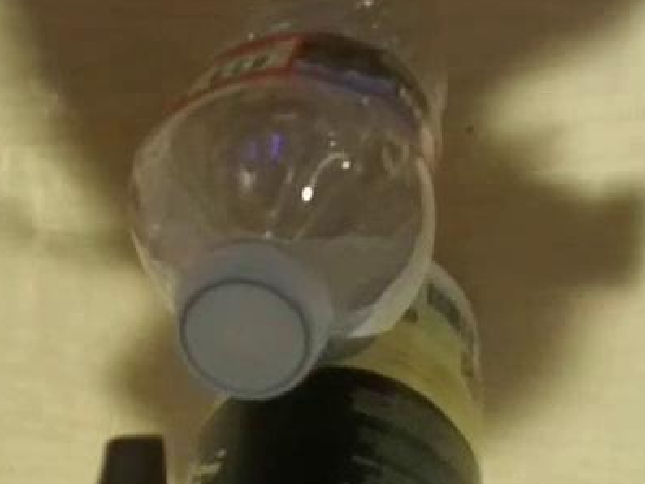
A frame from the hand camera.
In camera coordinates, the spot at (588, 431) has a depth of 443 mm.
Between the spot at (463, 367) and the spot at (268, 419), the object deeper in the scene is the spot at (463, 367).
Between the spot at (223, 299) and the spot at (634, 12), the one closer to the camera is the spot at (223, 299).
